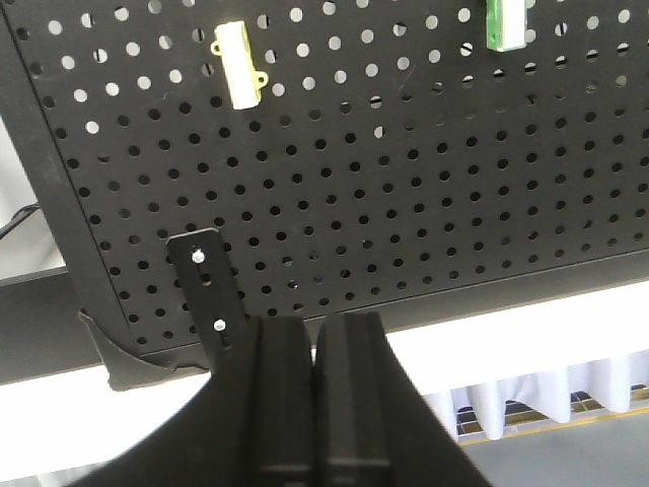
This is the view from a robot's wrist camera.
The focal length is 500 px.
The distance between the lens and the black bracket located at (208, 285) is 28.9 centimeters.
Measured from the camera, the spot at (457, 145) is 27.2 centimeters away.
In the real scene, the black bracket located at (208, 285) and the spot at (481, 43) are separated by 19.5 centimeters, point to point.
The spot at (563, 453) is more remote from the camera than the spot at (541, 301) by 86.2 centimeters.
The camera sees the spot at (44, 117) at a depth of 25.1 centimeters.
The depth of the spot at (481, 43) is 25.1 centimeters.
